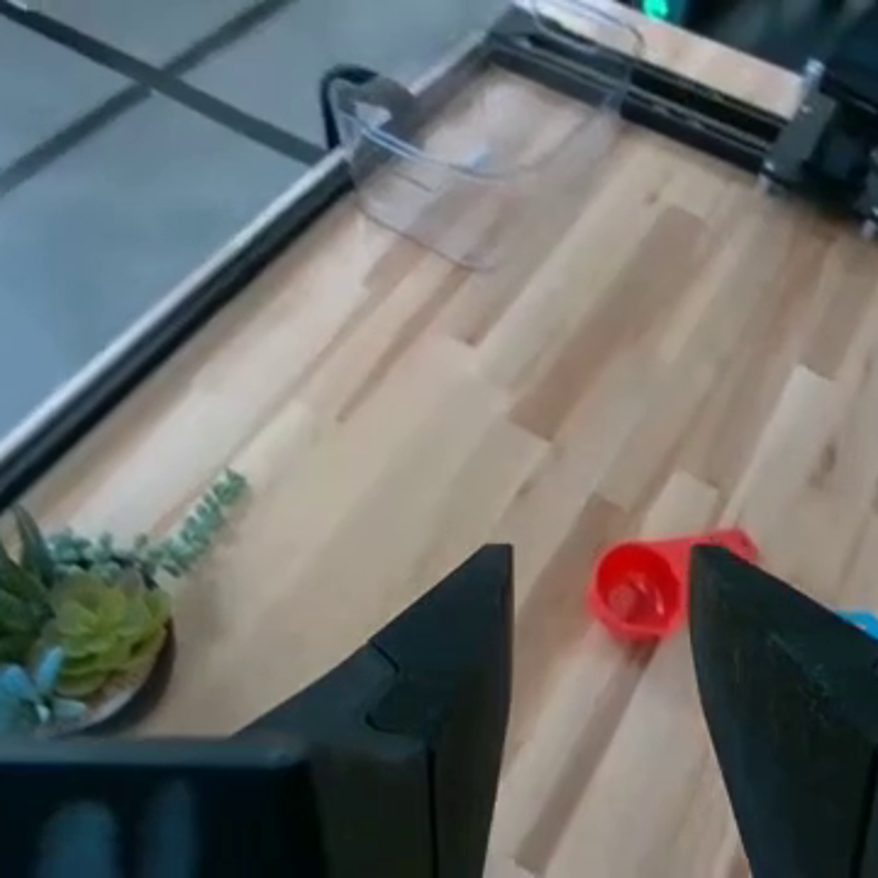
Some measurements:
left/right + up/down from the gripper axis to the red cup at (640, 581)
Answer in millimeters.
Move 54 millimeters right and 203 millimeters down.
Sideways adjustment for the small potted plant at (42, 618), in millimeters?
Just about 264 millimeters left.
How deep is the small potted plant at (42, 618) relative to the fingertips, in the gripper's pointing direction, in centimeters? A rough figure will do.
25 centimeters in the pointing direction.
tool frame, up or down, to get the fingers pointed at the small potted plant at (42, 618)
Go down.
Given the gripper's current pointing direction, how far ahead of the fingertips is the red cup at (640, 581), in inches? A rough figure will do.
About 14 inches along the axis.
